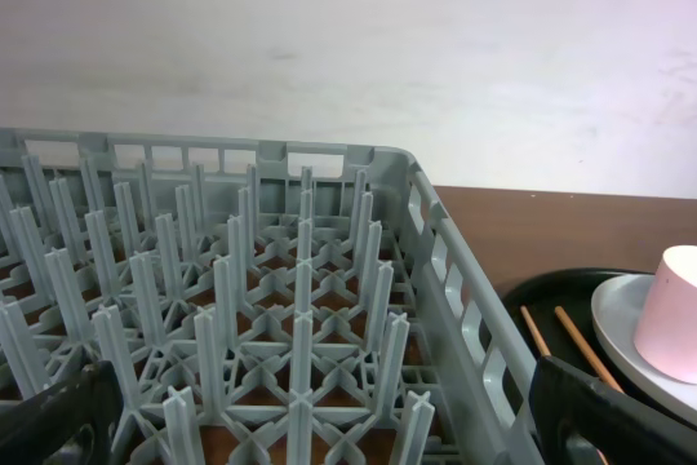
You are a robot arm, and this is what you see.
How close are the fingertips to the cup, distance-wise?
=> 32.7 cm
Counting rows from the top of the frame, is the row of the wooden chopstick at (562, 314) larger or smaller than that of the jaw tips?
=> Smaller
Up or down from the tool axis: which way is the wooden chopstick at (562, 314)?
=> Down
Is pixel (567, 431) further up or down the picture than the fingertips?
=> Down
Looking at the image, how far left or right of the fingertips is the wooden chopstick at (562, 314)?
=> 21.2 cm to the right
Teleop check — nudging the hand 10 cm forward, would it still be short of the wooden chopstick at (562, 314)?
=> Yes
